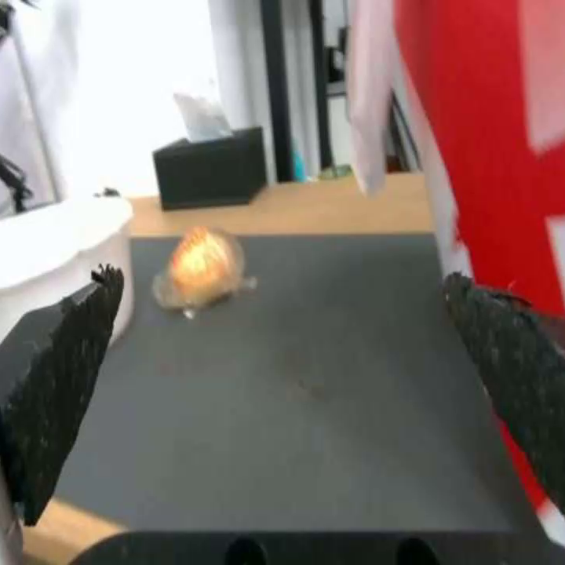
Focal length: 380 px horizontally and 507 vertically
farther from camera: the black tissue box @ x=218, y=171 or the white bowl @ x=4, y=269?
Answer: The black tissue box is the farther one.
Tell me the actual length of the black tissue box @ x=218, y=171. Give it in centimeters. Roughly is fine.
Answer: close to 22 cm
